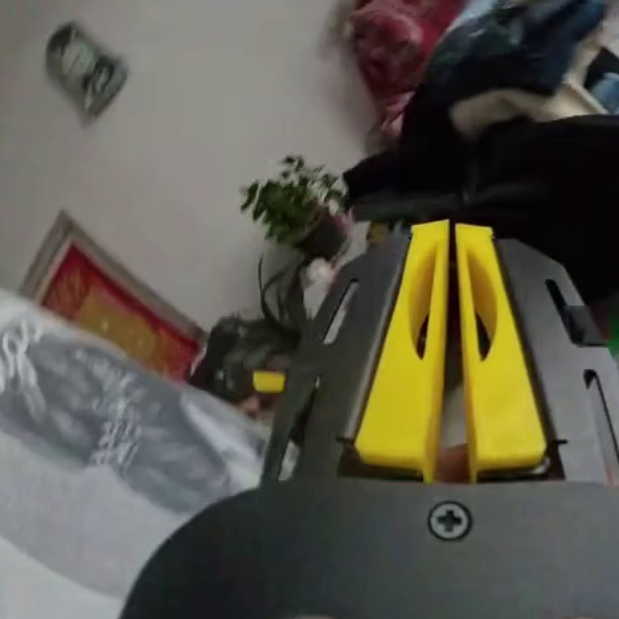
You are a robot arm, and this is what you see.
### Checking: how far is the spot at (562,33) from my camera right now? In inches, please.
16.1 inches.

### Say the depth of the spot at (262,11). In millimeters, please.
1591 millimeters.

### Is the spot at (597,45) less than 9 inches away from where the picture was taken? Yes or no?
No.

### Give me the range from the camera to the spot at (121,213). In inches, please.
79.3 inches.

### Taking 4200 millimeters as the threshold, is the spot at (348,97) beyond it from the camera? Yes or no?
No.

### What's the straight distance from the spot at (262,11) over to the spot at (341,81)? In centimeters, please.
58.9 centimeters.

